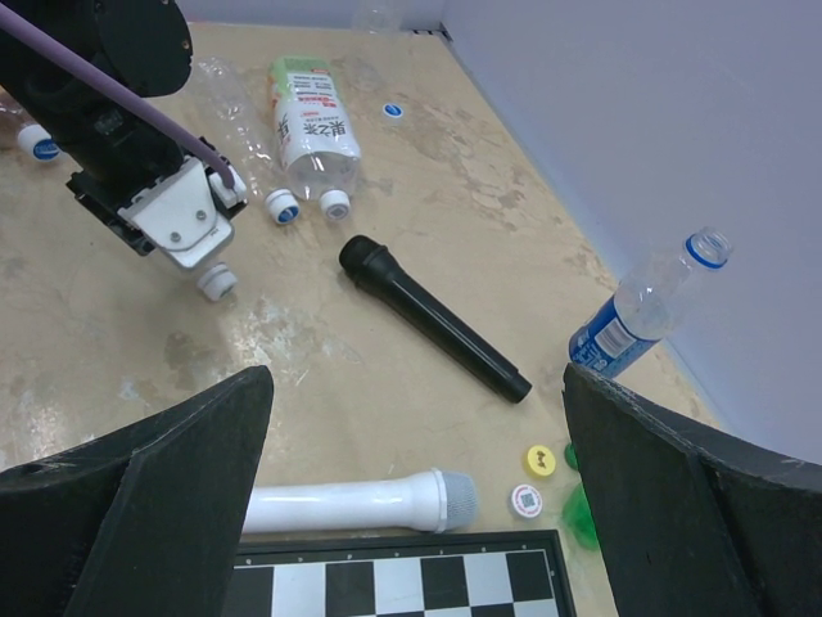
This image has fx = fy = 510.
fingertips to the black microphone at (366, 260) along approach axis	27.8 cm.
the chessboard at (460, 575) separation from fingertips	29.5 cm.
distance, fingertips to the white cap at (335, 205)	40.2 cm.
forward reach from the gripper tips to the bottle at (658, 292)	17.9 cm.
